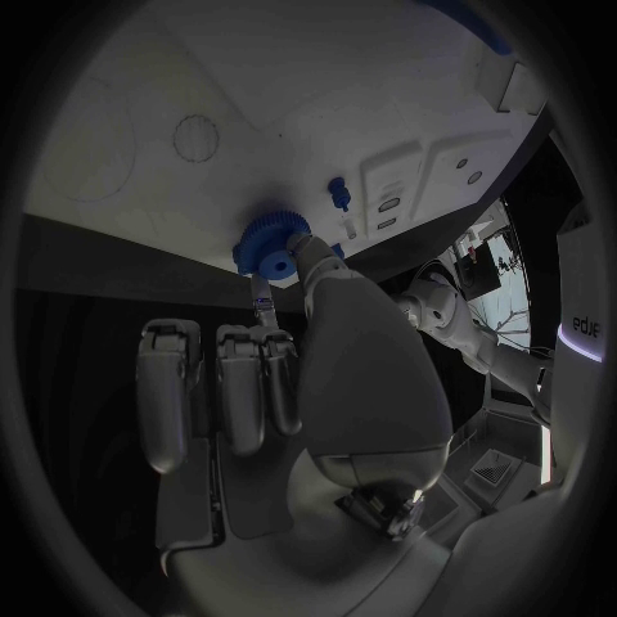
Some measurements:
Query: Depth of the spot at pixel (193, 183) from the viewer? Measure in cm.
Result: 8.1
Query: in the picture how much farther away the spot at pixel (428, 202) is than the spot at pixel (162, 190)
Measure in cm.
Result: 9.2
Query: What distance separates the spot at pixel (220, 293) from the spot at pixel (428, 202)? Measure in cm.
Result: 31.1
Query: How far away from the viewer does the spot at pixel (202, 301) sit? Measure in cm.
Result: 25.2
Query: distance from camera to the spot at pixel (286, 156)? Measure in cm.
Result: 9.0
